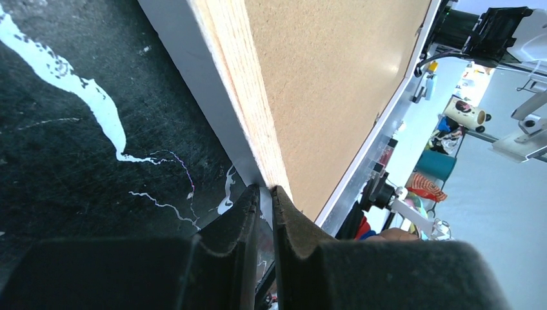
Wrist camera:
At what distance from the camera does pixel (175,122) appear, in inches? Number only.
3.7

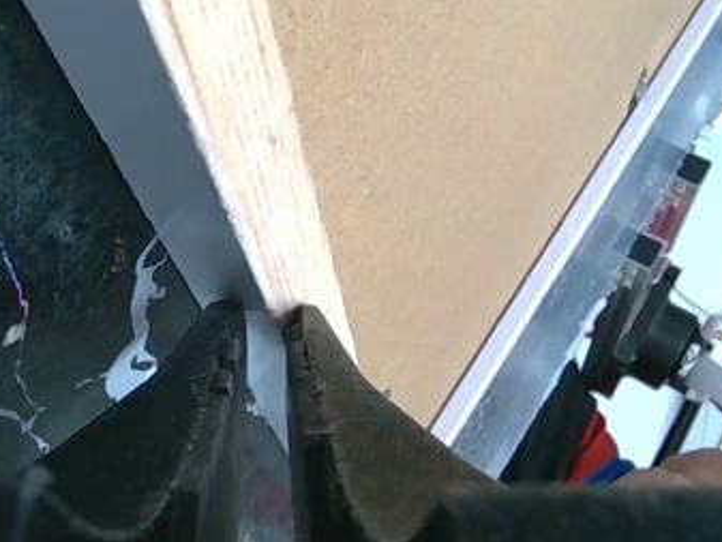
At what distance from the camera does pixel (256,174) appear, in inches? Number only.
4.3

